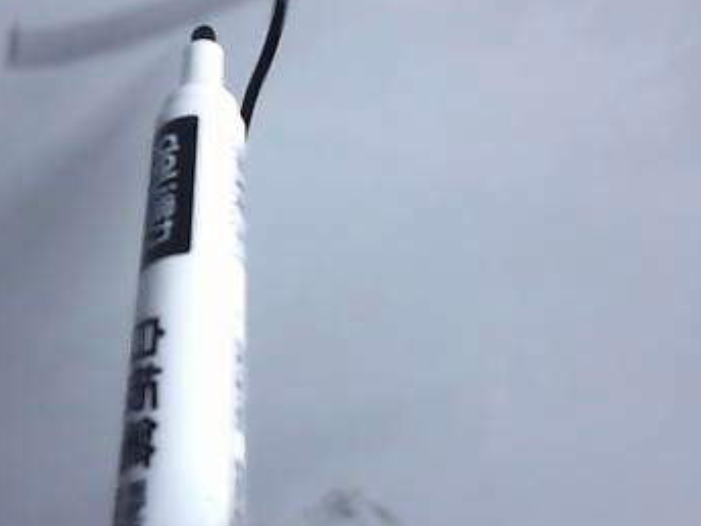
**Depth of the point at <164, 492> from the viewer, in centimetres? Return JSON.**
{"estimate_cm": 9.6}

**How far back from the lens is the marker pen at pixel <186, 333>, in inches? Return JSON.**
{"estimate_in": 4.3}

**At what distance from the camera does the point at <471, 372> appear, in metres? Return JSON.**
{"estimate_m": 0.229}

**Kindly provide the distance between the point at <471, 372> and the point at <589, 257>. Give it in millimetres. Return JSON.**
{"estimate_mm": 41}

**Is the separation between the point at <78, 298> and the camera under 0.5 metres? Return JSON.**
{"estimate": true}

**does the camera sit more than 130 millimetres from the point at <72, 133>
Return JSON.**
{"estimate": true}

